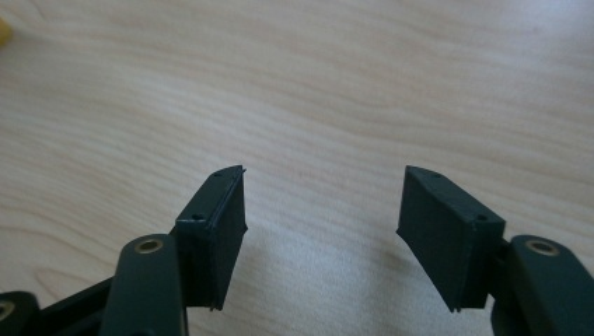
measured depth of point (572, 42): 17.3 centimeters
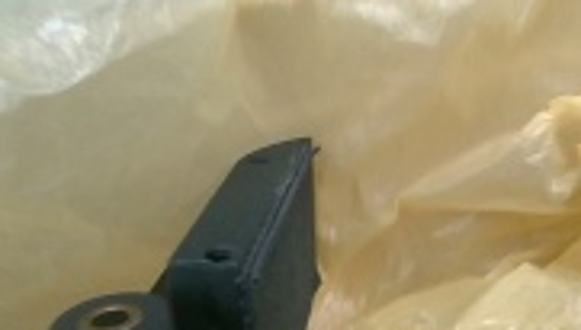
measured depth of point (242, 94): 9.8 centimeters
